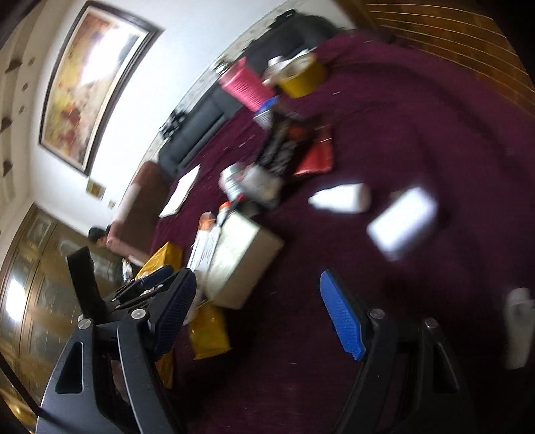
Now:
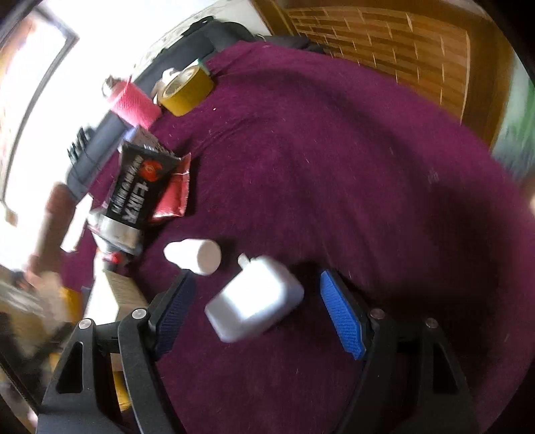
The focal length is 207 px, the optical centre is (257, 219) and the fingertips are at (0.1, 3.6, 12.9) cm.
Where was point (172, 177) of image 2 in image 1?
[312, 142]
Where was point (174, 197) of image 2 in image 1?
[316, 158]
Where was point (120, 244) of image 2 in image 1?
[260, 193]
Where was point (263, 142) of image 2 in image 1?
[392, 120]
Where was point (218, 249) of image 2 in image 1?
[370, 193]
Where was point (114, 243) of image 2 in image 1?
[254, 192]
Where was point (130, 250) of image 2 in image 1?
[267, 201]
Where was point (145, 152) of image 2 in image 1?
[291, 117]
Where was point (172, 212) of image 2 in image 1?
[316, 169]
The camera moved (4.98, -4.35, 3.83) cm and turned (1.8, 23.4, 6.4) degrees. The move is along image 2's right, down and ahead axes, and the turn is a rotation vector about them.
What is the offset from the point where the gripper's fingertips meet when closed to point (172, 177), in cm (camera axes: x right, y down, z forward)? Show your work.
Same point in image 1: (312, 142)
Lens distortion: too large to triangulate
Depth ≈ 20.0 cm
Right of the camera ≈ -8.9 cm
Down from the camera ≈ -4.5 cm
From the fingertips = (right, down, depth) - fingertips = (-8.9, -4.5, 20.0) - (0.1, 3.6, 12.9) = (-9.0, -8.1, 7.1) cm
Between the fingers? no
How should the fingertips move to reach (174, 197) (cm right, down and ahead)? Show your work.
Same point in image 1: (316, 158)
Lens distortion: too large to triangulate
Depth ≈ 19.4 cm
Right of the camera ≈ -8.3 cm
Down from the camera ≈ -2.2 cm
From the fingertips = (right, down, depth) - fingertips = (-8.3, -2.2, 19.4) - (0.1, 3.6, 12.9) = (-8.4, -5.8, 6.5) cm
Between the fingers? no
